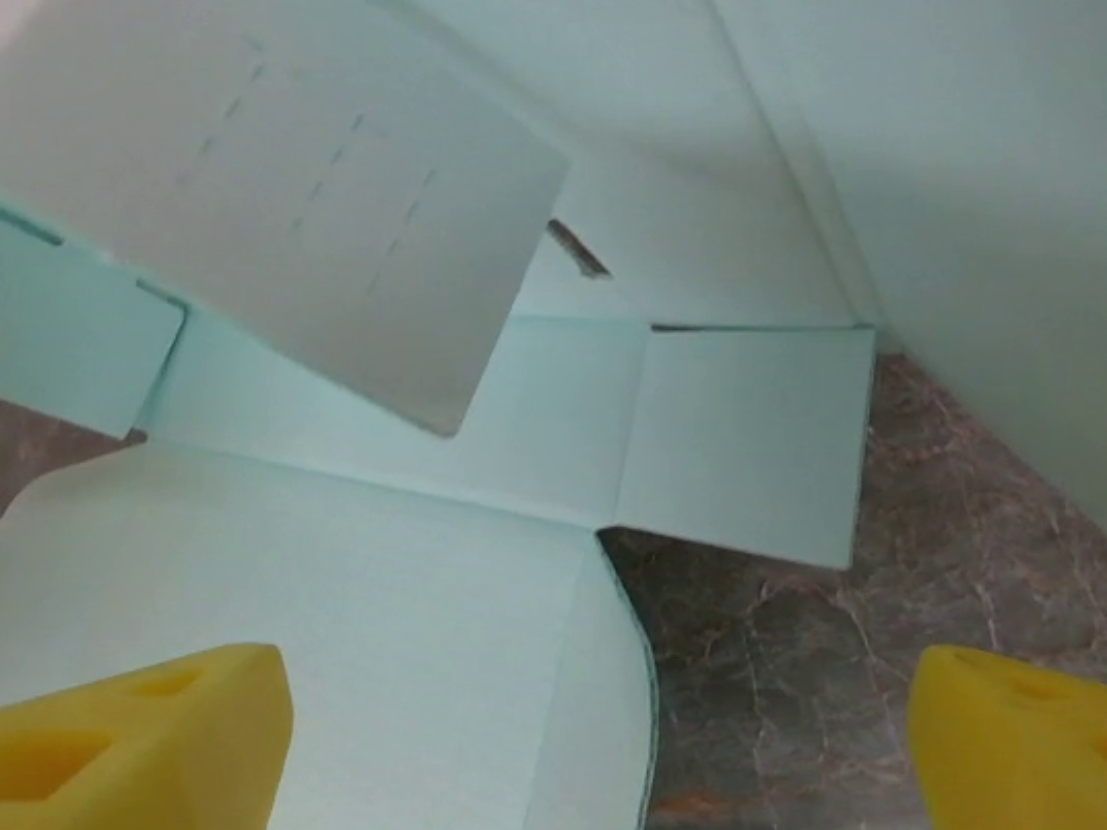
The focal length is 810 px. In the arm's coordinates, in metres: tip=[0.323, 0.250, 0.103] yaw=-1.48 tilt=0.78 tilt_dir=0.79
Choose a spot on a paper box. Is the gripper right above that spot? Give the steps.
Paper box: at (341, 616)
Where the gripper would land: (826, 592)
Gap right in the picture: about -0.084 m
Gap up in the picture: about -0.004 m
Picture right, in the arm's axes = (cos(yaw), sin(yaw)) = (cos(-1.48), sin(-1.48)) = (0.091, -0.996)
Picture up, in the arm's axes = (-sin(yaw), cos(yaw)) = (0.996, 0.091)
Move = gap right * picture right + gap up * picture up = -0.084 * (0.091, -0.996) + (-0.004) * (0.996, 0.091) = (-0.012, 0.083) m
Goal = tip + move = (0.323, 0.250) + (-0.012, 0.083) = (0.311, 0.333) m
Distance to move = sqrt((-0.012)^2 + 0.083^2) = 0.084 m
Lined up (within 0.02 m)? 0.084 >= 0.02, so no
